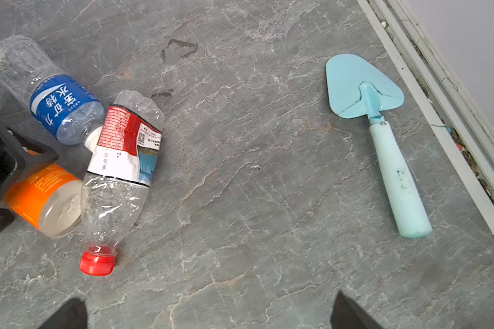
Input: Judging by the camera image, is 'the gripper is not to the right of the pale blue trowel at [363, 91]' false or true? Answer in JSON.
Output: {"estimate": "true"}
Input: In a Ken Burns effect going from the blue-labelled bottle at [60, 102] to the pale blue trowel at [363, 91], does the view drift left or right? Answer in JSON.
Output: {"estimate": "right"}
